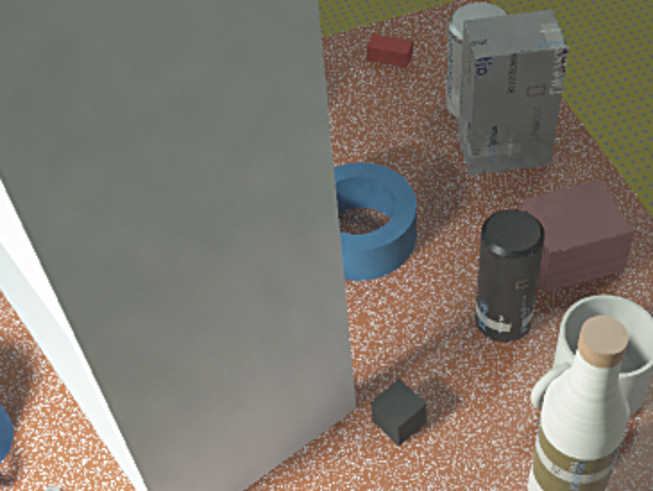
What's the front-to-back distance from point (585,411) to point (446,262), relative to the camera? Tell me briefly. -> 29.6 cm farther.
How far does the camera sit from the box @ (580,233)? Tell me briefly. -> Close to 90.9 cm.
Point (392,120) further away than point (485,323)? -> yep
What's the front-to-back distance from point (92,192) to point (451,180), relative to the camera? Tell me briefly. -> by 52.9 cm
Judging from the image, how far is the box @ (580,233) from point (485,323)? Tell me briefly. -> Best guess: 12.2 cm.
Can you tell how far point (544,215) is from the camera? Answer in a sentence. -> I'd estimate 92.5 cm.
